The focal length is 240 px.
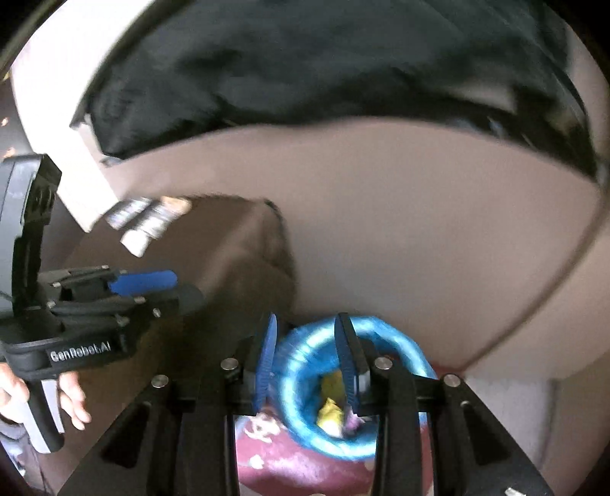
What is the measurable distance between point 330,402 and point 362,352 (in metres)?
0.347

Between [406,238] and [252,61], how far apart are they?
0.711 ft

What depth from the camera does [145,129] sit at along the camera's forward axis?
0.222 meters

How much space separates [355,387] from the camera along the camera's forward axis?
7.0 cm

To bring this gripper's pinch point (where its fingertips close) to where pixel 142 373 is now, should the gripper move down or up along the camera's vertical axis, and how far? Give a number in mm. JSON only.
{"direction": "down", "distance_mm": 69}

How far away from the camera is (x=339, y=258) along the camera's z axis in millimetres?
302

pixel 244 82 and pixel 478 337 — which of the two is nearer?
pixel 244 82

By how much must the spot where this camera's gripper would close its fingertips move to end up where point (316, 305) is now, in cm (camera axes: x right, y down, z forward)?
(2.2, 5.4, 30.2)

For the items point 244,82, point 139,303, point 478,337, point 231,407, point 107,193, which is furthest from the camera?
point 107,193

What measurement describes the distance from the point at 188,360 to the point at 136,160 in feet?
1.209

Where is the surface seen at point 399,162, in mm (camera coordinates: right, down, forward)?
(78, -77, 169)

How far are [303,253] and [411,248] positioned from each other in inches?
5.85

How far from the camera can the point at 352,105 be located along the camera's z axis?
142mm

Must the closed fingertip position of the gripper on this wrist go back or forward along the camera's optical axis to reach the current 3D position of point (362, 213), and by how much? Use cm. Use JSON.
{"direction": "forward", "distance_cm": 10.0}

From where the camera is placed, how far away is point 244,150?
228 millimetres

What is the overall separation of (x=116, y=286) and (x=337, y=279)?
11.15 inches

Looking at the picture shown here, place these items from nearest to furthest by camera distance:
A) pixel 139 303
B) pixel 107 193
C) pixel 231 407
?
pixel 231 407 → pixel 139 303 → pixel 107 193

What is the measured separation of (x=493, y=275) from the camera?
19.8 centimetres

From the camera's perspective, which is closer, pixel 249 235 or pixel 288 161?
pixel 288 161

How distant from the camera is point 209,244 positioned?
9.47 inches

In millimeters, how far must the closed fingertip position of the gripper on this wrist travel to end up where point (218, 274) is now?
128

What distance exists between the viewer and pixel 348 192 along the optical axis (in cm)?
21.7

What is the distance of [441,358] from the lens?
15.99 inches

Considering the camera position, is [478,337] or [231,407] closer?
[231,407]

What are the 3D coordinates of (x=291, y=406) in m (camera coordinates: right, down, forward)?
(-0.020, 0.228, 0.305)

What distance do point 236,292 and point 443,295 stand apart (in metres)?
0.254

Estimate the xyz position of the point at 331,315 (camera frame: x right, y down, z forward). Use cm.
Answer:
(5.2, 11.4, 44.2)
